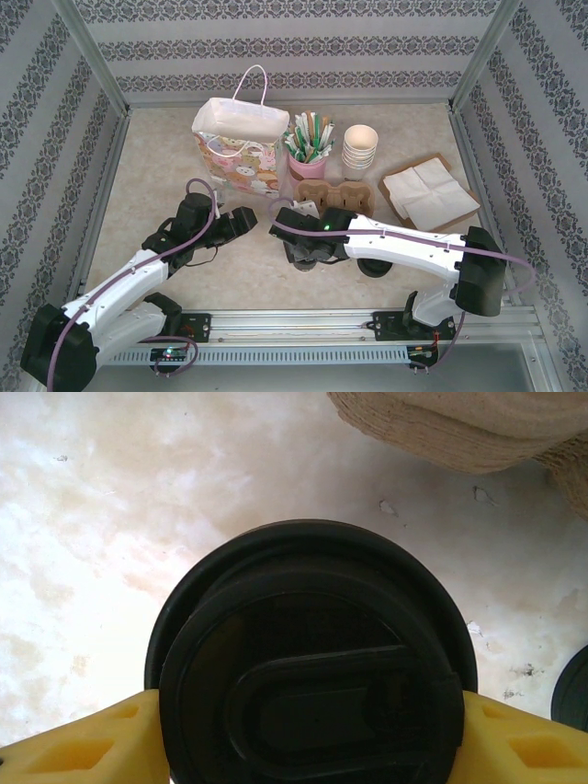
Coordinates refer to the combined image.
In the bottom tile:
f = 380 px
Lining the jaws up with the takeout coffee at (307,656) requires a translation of 0.000 meters left and 0.018 meters up.
